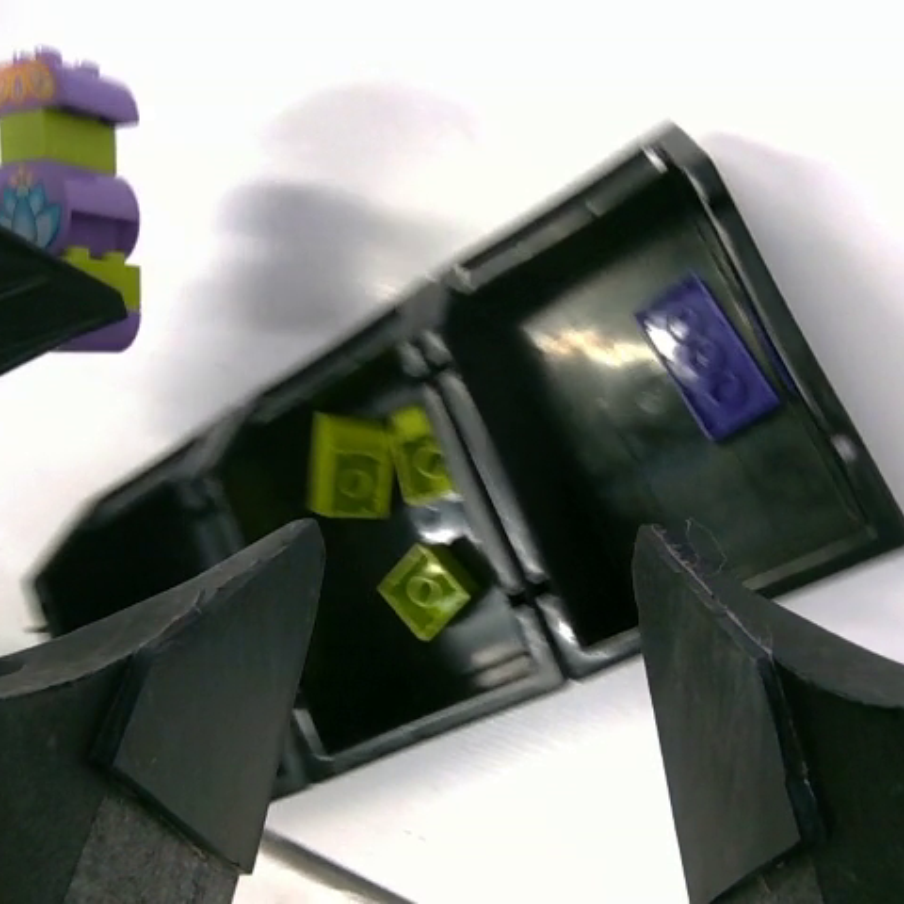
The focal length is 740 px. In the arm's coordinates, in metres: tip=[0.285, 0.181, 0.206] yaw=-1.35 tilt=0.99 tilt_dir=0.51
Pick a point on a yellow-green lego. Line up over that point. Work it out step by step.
Yellow-green lego: pixel (424, 588)
Spot straight below the gripper: (662, 512)
Error right in the image ≈ -0.106 m
Error up in the image ≈ -0.037 m
Image right, in the arm's axes = (cos(yaw), sin(yaw)) = (cos(-1.35), sin(-1.35)) = (0.219, -0.976)
Image up, in the arm's axes = (-sin(yaw), cos(yaw)) = (0.976, 0.219)
Move = error right × image right + error up × image up = -0.106 × (0.219, -0.976) + (-0.037) × (0.976, 0.219) = (-0.059, 0.095) m
New position = tip + move = (0.285, 0.181) + (-0.059, 0.095) = (0.226, 0.276) m
Distance to move = √((-0.059)² + 0.095²) = 0.112 m
Lined up before moving (within 0.02 m)? 0.112 ≥ 0.02, so no
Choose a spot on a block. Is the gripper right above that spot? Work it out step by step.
Block: pixel (424, 481)
Spot straight below the gripper: (662, 512)
Error right in the image ≈ -0.104 m
Error up in the image ≈ 0.013 m
Image right, in the arm's axes = (cos(yaw), sin(yaw)) = (cos(-1.35), sin(-1.35)) = (0.219, -0.976)
Image up, in the arm's axes = (-sin(yaw), cos(yaw)) = (0.976, 0.219)
Move = error right × image right + error up × image up = -0.104 × (0.219, -0.976) + 0.013 × (0.976, 0.219) = (-0.010, 0.104) m
New position = tip + move = (0.285, 0.181) + (-0.010, 0.104) = (0.275, 0.285) m
Distance to move = √((-0.010)² + 0.104²) = 0.104 m
Lined up (within 0.02 m)? 0.104 ≥ 0.02, so no
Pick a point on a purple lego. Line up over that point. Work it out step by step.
Purple lego: pixel (722, 385)
Spot straight below the gripper: (662, 512)
Error right in the image ≈ 0.027 m
Error up in the image ≈ 0.053 m
Image right, in the arm's axes = (cos(yaw), sin(yaw)) = (cos(-1.35), sin(-1.35)) = (0.219, -0.976)
Image up, in the arm's axes = (-sin(yaw), cos(yaw)) = (0.976, 0.219)
Move = error right × image right + error up × image up = 0.027 × (0.219, -0.976) + 0.053 × (0.976, 0.219) = (0.058, -0.015) m
New position = tip + move = (0.285, 0.181) + (0.058, -0.015) = (0.343, 0.166) m
Distance to move = √(0.058² + (-0.015)²) = 0.060 m
Lined up before moving (within 0.02 m)? 0.060 ≥ 0.02, so no
